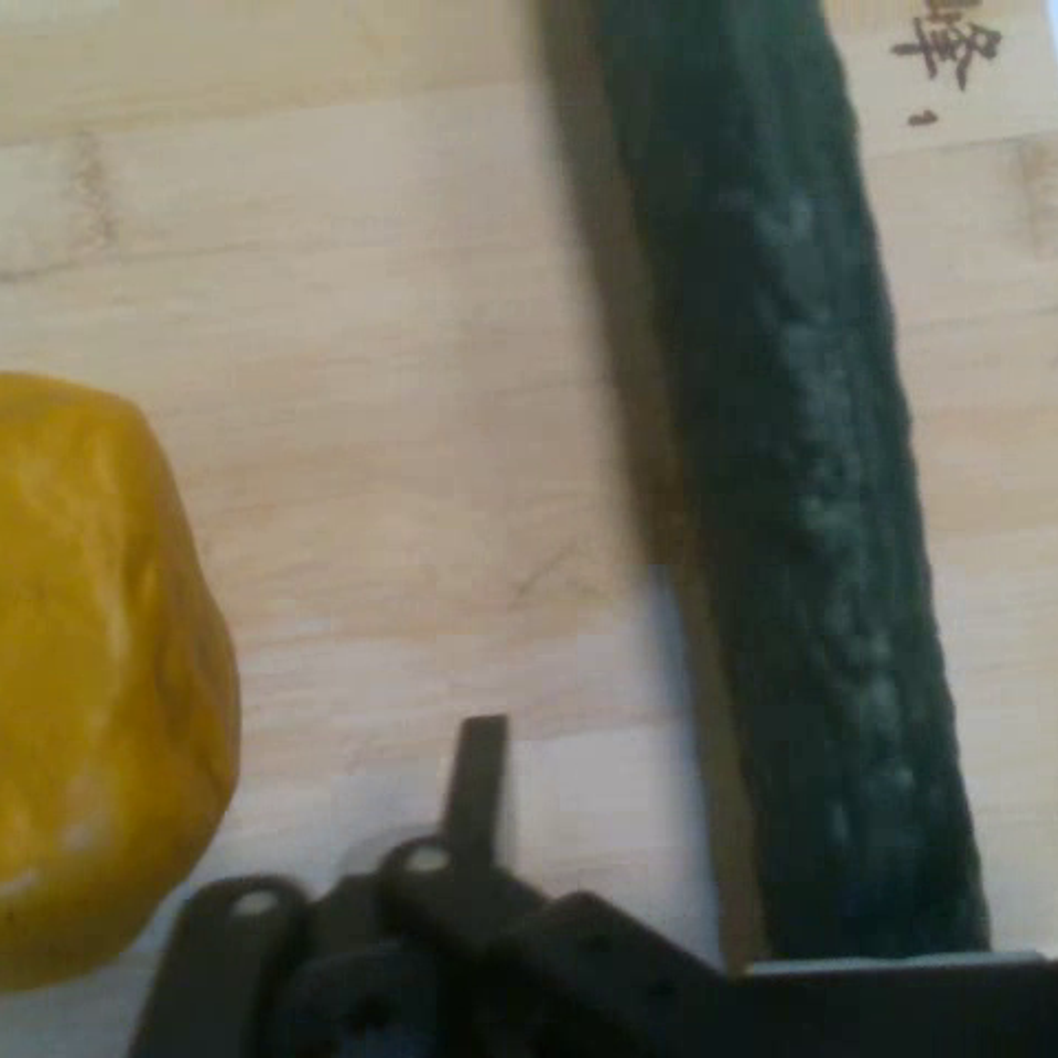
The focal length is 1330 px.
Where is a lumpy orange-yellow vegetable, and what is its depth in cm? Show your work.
Location: (40, 682)
Edge pixels: (37, 378), (37, 984)
Span in the image = 984 − 378 = 606 px
Physical span ≈ 8.9 cm
Depth = focal length × physical span ÷ span in the image = 1330 × 8.9 ÷ 606 = 19.5 cm
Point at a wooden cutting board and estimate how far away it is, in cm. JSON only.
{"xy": [281, 221], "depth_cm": 24.4}
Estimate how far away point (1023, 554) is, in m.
0.25
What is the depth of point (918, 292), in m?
0.25
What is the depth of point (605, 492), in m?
0.24
